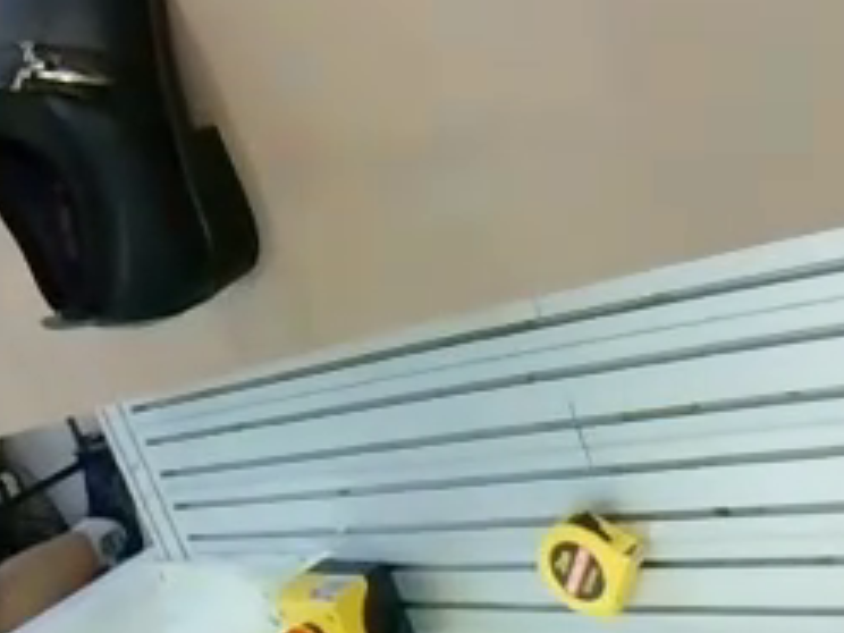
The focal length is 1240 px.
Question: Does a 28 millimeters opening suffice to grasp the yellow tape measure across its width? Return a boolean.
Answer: false

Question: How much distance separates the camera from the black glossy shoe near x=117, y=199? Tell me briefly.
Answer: The black glossy shoe near x=117, y=199 is at a depth of 517 millimeters.

